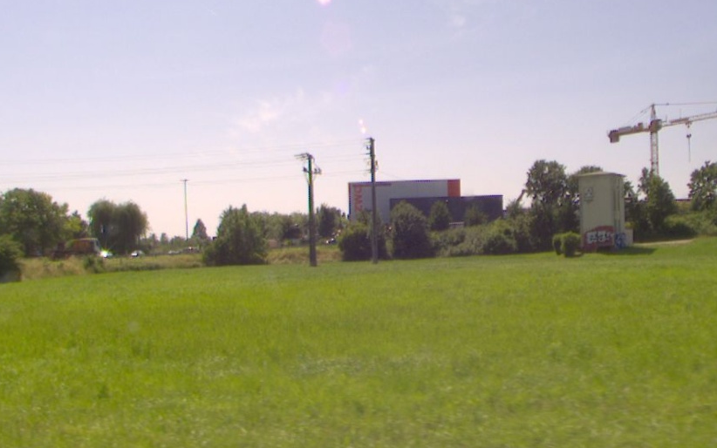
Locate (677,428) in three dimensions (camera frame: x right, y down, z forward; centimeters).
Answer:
(352, 217, 919)

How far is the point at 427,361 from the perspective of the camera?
596 inches

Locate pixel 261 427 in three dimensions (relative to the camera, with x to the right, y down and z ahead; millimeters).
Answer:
(-1123, 2280, 9909)

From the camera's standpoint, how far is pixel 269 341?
20038 millimetres

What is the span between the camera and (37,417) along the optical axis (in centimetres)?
1068

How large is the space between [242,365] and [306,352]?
2.26 meters

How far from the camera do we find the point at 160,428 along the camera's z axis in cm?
981

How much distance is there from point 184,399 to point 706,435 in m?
6.52

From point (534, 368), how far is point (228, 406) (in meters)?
5.59

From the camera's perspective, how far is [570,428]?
9187 millimetres

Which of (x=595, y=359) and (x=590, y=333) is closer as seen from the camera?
(x=595, y=359)

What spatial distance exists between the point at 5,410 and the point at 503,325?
13379 millimetres

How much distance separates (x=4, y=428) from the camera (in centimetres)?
1017

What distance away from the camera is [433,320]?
24797mm

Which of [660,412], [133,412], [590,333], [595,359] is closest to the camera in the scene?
[660,412]

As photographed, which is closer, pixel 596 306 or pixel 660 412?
pixel 660 412

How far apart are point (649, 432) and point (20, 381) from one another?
397 inches

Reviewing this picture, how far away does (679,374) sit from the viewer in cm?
1283

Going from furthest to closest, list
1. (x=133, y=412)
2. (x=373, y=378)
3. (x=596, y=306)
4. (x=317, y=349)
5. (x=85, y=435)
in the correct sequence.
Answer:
(x=596, y=306)
(x=317, y=349)
(x=373, y=378)
(x=133, y=412)
(x=85, y=435)

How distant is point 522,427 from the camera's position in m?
9.42

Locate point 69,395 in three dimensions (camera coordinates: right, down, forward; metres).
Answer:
(-4.28, 2.45, 12.83)

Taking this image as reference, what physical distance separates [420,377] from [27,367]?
765cm

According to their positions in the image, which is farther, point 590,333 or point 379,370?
point 590,333
